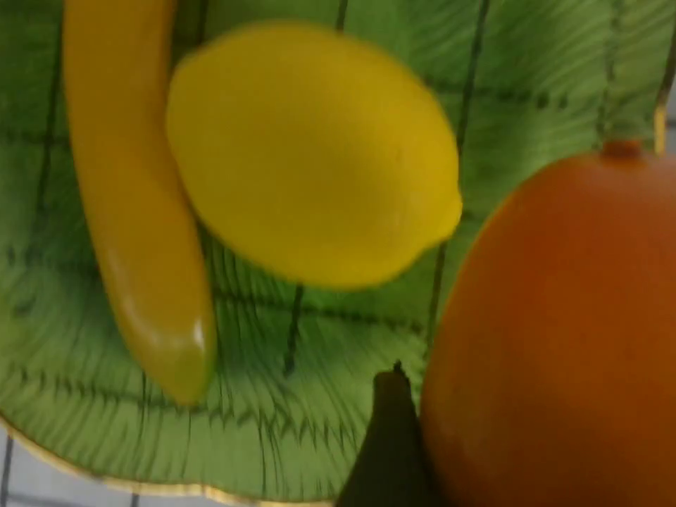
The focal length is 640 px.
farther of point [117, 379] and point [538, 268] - point [117, 379]
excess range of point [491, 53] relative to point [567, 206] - 131 mm
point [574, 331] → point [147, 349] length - 155 mm
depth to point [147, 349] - 200 mm
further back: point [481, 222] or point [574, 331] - point [481, 222]
